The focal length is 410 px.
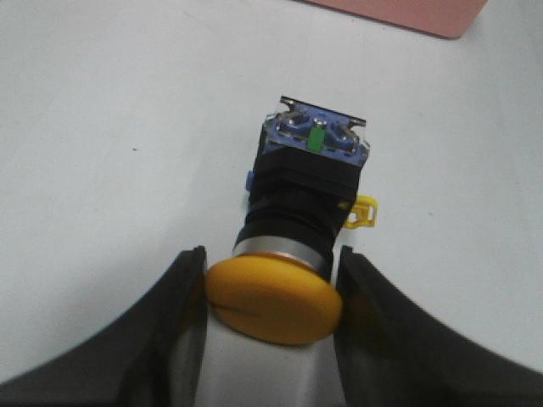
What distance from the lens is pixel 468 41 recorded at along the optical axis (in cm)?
24.8

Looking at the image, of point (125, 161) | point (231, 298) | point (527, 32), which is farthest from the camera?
point (527, 32)

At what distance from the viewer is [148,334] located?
76 millimetres

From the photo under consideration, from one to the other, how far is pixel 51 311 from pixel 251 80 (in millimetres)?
127

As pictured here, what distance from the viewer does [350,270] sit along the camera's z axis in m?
0.107

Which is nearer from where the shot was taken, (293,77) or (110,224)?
(110,224)

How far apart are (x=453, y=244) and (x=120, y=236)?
122 mm

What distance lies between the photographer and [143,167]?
159mm

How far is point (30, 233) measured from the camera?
137 millimetres

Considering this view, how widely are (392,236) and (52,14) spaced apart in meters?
0.190

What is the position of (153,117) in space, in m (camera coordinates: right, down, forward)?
(-0.050, -0.028, 0.174)

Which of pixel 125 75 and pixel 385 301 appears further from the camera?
pixel 125 75

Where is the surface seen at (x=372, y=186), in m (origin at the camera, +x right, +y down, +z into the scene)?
(0.041, 0.001, 0.170)

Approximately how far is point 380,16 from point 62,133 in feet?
0.581

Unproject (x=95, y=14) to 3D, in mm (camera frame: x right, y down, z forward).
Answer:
(-88, -85, 210)

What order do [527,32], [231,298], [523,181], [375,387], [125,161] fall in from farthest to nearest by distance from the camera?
[527,32] > [523,181] > [125,161] > [231,298] > [375,387]

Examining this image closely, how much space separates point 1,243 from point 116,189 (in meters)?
0.039

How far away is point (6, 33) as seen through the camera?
0.192m

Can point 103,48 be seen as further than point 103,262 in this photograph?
Yes

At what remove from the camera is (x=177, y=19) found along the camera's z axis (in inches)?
8.60

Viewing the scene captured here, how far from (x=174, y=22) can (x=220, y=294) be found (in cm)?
15.8

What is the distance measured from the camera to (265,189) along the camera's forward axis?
0.126 meters

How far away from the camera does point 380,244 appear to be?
0.507 feet
